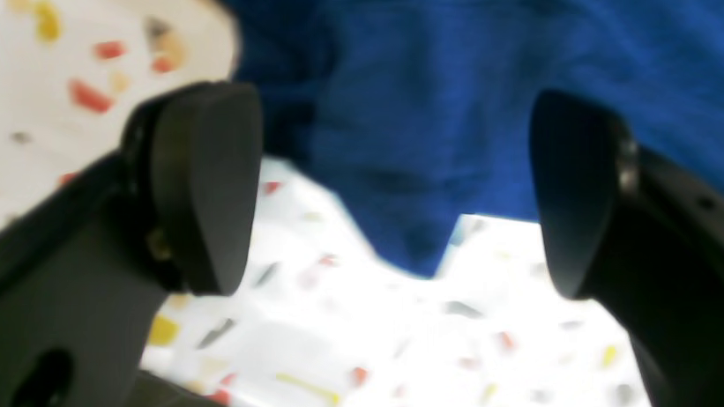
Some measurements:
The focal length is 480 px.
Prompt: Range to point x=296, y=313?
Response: About 195 mm

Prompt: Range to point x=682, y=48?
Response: About 142 mm

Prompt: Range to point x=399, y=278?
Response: About 193 mm

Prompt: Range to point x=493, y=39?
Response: About 145 mm

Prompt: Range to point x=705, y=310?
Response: About 61 mm

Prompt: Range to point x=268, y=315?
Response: About 194 mm

